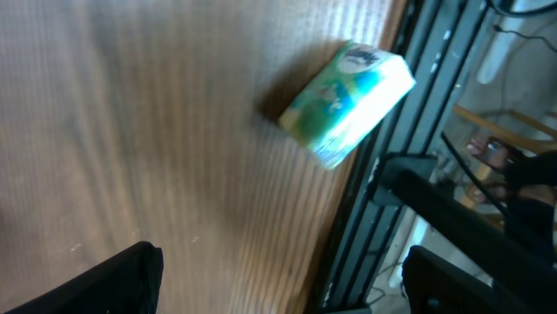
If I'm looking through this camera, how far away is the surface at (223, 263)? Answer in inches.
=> approximately 9.8 inches
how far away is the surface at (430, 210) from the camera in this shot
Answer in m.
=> approximately 0.199 meters
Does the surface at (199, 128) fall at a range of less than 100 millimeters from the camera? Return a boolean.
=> false
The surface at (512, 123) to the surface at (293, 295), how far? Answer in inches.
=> approximately 76.2 inches
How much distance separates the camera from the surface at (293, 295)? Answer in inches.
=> approximately 11.6 inches
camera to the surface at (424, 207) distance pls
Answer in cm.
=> approximately 20.5 centimeters
